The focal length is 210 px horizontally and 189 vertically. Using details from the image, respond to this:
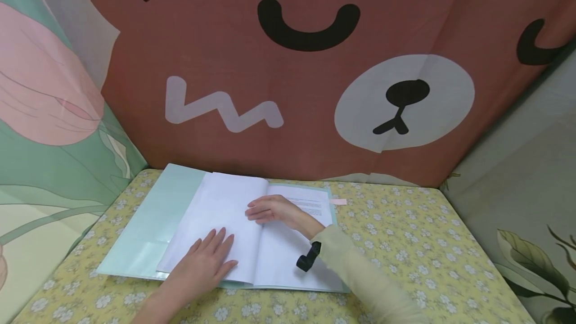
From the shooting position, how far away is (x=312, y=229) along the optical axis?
429 mm

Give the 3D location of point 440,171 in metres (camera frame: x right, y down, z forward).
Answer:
(0.497, 0.034, 0.686)

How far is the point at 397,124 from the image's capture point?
1.852 feet

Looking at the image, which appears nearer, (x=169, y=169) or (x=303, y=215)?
(x=303, y=215)

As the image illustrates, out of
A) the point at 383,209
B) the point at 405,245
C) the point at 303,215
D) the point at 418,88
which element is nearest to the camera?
the point at 303,215

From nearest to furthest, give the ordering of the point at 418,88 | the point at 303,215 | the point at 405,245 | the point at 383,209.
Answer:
1. the point at 303,215
2. the point at 418,88
3. the point at 405,245
4. the point at 383,209

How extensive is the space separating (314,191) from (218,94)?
408mm

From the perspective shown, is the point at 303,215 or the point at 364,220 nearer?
the point at 303,215

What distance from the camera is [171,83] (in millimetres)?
475

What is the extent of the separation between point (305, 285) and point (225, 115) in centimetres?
46.5

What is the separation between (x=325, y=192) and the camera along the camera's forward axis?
0.67m

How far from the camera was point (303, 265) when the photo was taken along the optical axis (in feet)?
1.39

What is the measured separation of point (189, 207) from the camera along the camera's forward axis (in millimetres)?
520

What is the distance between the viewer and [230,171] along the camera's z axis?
25.64 inches

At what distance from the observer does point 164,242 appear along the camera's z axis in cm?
45.4

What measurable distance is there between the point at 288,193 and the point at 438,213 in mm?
453

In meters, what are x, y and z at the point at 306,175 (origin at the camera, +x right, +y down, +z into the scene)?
(0.068, 0.047, 0.686)

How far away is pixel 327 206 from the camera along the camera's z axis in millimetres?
621

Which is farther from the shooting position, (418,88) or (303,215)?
(418,88)

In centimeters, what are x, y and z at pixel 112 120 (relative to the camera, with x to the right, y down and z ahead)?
(-45.9, -12.4, 56.3)

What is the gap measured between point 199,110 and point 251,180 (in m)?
0.26

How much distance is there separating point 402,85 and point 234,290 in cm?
62.1

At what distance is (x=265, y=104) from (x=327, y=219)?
14.74 inches
